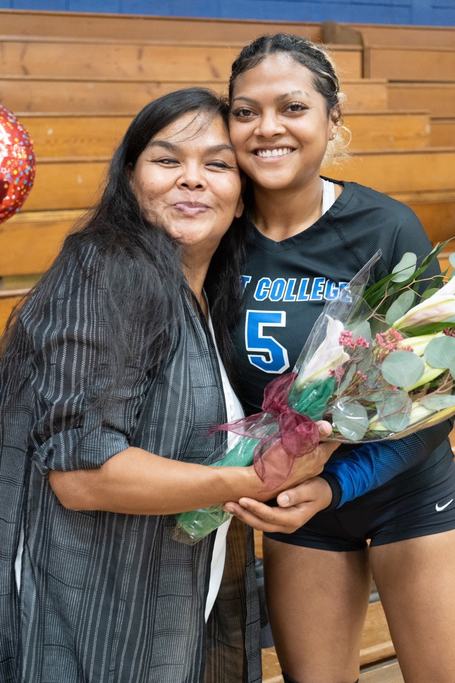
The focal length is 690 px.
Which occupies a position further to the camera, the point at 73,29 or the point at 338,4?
the point at 338,4

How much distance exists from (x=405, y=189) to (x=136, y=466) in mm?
3049

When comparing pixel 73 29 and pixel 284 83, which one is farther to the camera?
pixel 73 29

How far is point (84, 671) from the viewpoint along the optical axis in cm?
101

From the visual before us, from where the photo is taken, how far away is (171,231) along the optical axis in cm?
112

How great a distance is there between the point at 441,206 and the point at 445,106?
1.31m

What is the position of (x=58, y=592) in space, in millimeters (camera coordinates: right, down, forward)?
(-250, 372, 1019)

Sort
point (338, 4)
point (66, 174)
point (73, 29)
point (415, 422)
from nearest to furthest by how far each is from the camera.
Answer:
point (415, 422) < point (66, 174) < point (73, 29) < point (338, 4)

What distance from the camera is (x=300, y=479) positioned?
1021mm

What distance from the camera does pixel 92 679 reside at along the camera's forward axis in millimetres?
1011

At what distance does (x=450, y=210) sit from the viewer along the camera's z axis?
3668 millimetres

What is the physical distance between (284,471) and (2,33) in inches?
138

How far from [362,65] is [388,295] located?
12.2 feet

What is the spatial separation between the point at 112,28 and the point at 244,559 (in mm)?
3553

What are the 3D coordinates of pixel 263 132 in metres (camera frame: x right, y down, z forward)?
(0.06, -0.36, 1.18)

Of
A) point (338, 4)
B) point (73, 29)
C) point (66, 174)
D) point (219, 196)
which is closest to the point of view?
point (219, 196)

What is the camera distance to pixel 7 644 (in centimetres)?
103

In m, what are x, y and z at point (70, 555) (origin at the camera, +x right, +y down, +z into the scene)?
(-0.23, 0.32, 1.02)

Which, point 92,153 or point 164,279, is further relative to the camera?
point 92,153

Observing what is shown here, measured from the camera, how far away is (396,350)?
3.06 feet

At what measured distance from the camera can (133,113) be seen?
3.28 meters

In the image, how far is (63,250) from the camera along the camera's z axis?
3.45 ft

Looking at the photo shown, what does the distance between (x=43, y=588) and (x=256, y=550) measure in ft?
3.69
